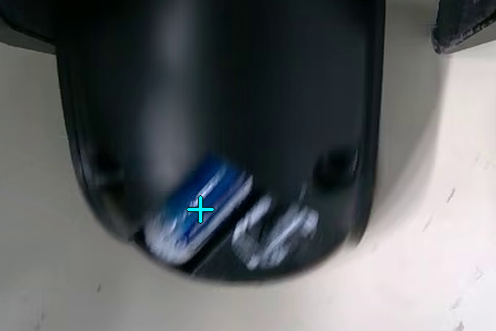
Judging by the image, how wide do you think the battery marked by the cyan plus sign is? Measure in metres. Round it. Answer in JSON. {"result_m": 0.01}
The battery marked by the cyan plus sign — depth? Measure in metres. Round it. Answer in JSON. {"result_m": 0.09}
